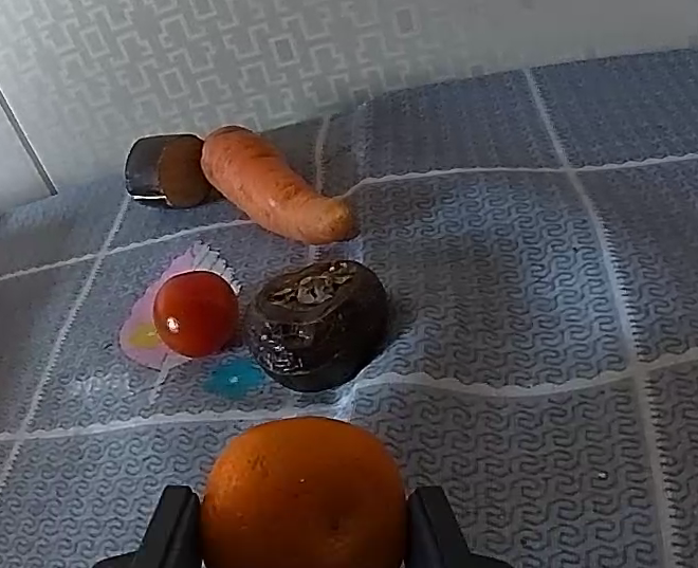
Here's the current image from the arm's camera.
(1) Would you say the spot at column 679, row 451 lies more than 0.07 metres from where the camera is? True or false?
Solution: True.
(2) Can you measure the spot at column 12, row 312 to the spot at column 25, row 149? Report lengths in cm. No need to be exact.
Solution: Straight line: 13 centimetres.
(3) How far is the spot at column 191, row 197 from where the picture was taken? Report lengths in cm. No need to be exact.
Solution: Somewhere near 28 centimetres.
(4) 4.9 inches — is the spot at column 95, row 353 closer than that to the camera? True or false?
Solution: False.
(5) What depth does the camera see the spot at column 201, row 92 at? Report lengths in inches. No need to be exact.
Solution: Roughly 13 inches.
